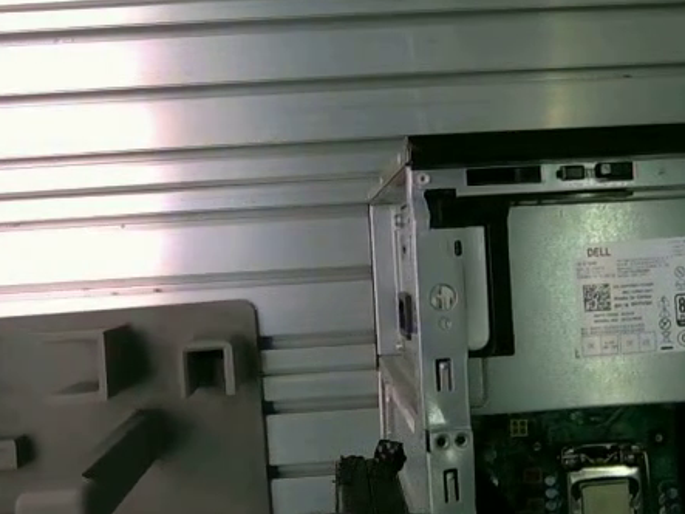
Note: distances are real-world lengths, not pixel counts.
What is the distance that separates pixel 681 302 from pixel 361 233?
194 mm

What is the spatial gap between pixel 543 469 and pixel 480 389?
17.6 centimetres

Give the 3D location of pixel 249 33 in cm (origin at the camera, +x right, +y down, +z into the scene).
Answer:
(-5.9, -14.1, 38.0)

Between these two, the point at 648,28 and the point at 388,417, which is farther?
the point at 648,28

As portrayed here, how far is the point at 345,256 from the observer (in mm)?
382

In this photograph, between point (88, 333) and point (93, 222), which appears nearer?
point (88, 333)

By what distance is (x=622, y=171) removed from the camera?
0.218 metres

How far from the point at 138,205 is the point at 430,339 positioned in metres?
0.237

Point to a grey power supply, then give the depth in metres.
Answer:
[654,313], 0.229 metres

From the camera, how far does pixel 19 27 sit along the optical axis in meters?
0.375

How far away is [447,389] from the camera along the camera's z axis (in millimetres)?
212

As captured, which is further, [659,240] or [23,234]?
[23,234]

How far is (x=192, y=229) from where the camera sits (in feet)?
1.242

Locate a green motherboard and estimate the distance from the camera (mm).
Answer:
(523,459), 367 mm

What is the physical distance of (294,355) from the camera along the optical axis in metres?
0.380

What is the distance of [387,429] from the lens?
35.6 centimetres

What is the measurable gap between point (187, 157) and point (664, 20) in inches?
12.49

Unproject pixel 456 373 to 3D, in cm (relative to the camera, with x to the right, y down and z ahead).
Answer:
(3.9, 4.0, 21.3)

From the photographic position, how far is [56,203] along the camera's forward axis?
1.233ft
